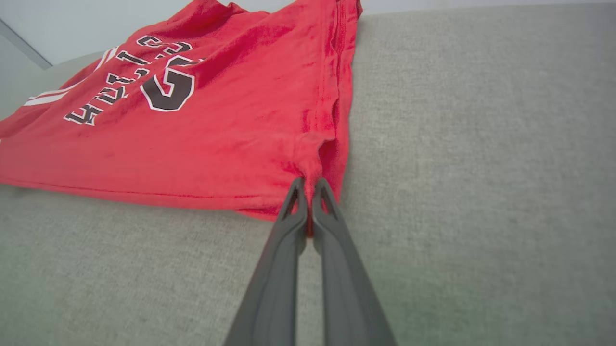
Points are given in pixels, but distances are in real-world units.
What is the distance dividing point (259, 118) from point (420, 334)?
0.534 feet

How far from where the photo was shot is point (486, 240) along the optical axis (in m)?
0.110

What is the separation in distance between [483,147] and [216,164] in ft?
0.561

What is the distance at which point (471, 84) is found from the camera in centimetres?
16.8

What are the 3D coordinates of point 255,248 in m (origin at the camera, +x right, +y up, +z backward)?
(-0.028, -0.043, -0.129)

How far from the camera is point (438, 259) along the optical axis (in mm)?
110

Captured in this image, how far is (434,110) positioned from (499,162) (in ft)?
0.170

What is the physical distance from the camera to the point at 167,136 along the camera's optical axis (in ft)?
0.638

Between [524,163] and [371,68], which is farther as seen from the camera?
[371,68]

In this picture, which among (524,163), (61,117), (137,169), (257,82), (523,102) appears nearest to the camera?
(524,163)

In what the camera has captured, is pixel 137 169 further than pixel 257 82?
No

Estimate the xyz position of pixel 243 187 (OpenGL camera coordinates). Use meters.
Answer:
(-0.040, -0.011, -0.149)

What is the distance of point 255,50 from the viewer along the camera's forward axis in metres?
0.246

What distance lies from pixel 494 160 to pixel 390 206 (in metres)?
0.067

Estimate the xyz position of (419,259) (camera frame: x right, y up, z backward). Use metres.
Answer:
(0.054, -0.043, -0.111)

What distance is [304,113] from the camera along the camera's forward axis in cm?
17.4

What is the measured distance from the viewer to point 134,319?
0.123m

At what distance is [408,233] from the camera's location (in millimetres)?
118

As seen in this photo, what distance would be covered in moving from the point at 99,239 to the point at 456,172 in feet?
0.760

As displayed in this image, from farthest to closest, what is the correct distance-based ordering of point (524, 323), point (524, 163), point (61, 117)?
1. point (61, 117)
2. point (524, 163)
3. point (524, 323)

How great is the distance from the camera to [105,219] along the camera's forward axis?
16.1 cm

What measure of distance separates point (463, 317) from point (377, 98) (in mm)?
142

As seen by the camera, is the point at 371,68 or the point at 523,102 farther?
the point at 371,68
